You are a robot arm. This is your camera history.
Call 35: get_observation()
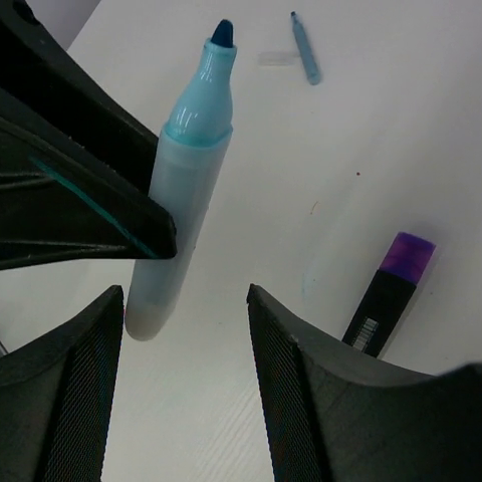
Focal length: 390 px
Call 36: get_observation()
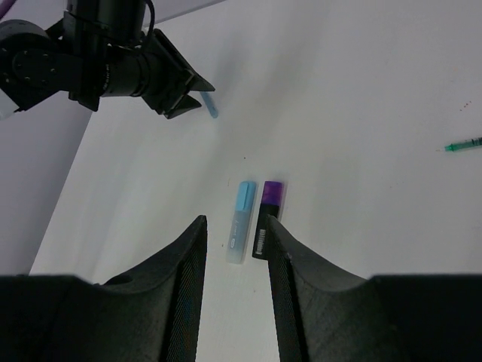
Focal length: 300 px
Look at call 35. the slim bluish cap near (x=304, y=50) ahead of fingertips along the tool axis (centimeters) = 31.6
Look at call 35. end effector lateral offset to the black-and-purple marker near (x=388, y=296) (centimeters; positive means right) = 13.9
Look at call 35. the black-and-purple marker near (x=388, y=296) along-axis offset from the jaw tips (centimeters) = 6.4
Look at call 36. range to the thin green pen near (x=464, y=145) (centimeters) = 30.4
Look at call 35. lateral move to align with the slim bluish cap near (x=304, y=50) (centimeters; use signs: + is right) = 11.9
